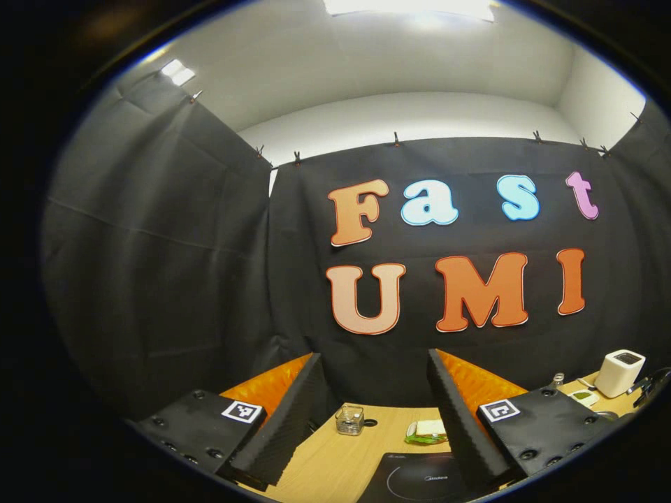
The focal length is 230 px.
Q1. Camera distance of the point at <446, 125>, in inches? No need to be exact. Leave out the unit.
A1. 53

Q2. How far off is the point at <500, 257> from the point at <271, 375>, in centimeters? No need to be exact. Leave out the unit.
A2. 70

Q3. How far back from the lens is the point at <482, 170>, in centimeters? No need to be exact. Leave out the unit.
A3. 63

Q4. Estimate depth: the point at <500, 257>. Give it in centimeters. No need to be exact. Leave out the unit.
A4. 55

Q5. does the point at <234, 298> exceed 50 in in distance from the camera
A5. no

